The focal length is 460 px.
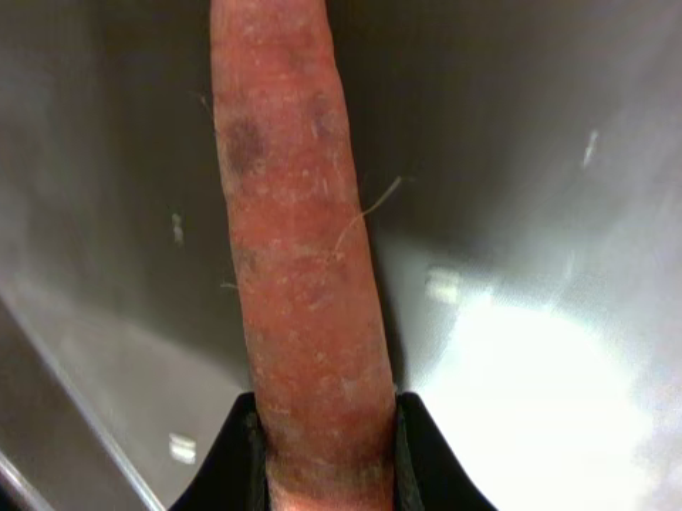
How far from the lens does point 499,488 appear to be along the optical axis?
0.109 m

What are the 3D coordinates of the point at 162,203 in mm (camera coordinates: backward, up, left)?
(-84, 9, 33)

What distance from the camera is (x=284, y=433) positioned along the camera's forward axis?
0.075m

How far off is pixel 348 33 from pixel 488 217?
0.038 m

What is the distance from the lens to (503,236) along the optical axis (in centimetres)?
8.2

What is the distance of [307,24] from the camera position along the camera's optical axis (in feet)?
0.222

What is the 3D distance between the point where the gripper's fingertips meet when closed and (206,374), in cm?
3.0

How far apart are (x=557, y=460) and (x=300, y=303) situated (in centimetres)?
7.5

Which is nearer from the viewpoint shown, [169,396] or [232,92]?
[232,92]

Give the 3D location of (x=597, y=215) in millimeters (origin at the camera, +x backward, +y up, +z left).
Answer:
(-79, 7, -44)

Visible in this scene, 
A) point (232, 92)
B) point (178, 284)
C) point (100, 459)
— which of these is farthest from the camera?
point (100, 459)

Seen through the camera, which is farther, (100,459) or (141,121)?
(100,459)

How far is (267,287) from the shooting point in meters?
0.072

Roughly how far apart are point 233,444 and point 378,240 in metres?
0.042

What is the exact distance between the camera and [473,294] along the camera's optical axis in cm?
8.8

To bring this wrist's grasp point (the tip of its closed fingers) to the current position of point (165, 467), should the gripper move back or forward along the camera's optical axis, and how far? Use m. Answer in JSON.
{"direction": "forward", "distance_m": 0.020}

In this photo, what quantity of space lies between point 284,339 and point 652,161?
6.6 cm

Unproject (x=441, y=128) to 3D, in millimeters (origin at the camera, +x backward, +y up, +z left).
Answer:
(-75, 21, -16)

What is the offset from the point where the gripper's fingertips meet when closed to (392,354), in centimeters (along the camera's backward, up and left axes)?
(0.0, 1.4, -1.2)

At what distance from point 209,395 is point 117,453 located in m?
0.032

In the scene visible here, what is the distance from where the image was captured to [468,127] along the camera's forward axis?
0.075 metres

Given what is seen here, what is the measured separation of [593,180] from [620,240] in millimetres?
13

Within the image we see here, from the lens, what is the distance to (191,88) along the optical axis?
0.240ft

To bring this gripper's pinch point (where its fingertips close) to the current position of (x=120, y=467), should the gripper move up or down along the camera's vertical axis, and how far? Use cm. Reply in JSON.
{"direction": "down", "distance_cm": 2.0}

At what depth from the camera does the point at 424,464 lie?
6.5 centimetres

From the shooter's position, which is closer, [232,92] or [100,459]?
[232,92]

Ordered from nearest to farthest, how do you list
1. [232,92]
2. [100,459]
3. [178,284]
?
[232,92]
[178,284]
[100,459]
